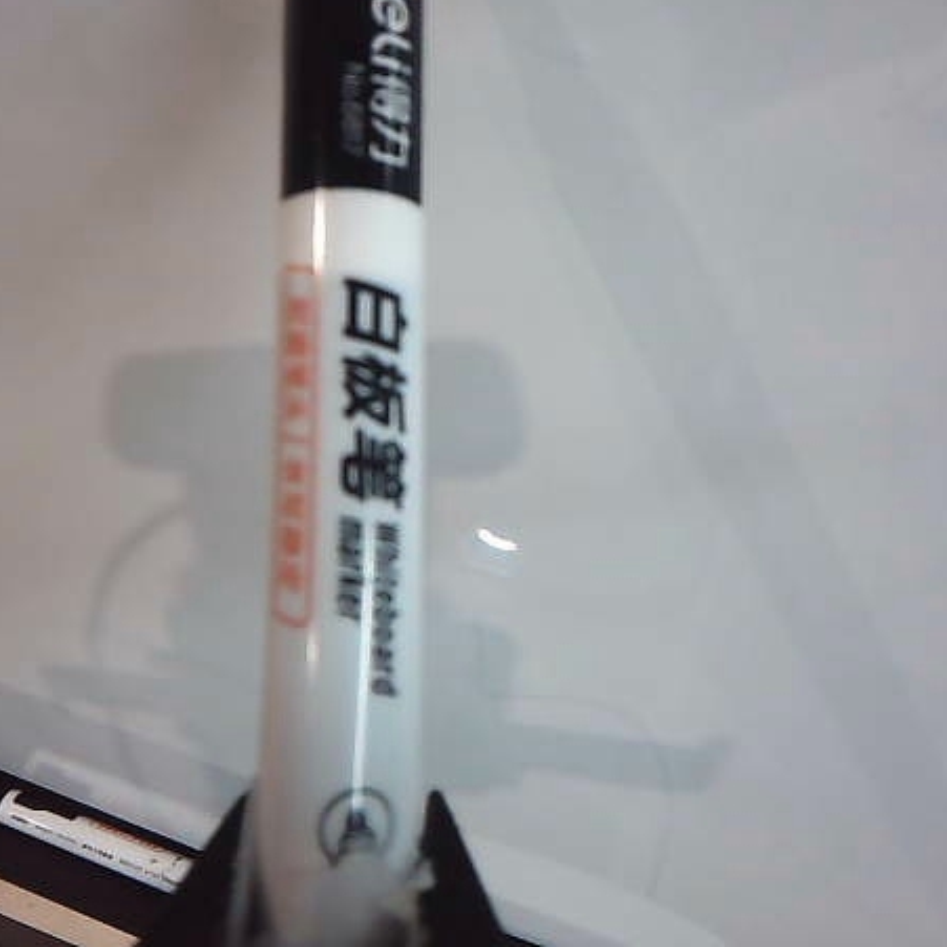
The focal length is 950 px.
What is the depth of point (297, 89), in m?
0.093
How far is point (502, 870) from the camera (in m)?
0.309
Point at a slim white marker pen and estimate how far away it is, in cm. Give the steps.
Pixel: (334, 819)
Endpoints: (277, 439), (421, 445)
Apparent span = √((421 - 277)² + (445 - 439)²) = 144 px
Physical span ≈ 1.4 cm
Depth = focal length × physical span / apparent span = 950 × 1.4 / 144 = 9.2 cm
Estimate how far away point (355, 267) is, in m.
0.093
